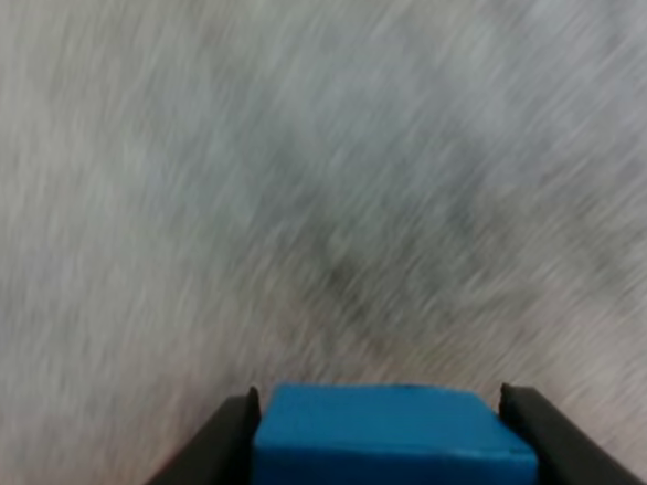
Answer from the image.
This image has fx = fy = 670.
Estimate how far from the lens the blue cube at pixel [393, 443] is. [cm] Round it.
9 cm

Hey, which is nearer the camera, the spot at pixel [126, 231] or the spot at pixel [317, 423]?
The spot at pixel [317, 423]

Find the distance between the spot at pixel [406, 96] and the camera. [cm] Round it.
20 cm

camera distance: the spot at pixel [625, 218] less than the spot at pixel [472, 422]? Write 1 for yes and 0 for no.
0

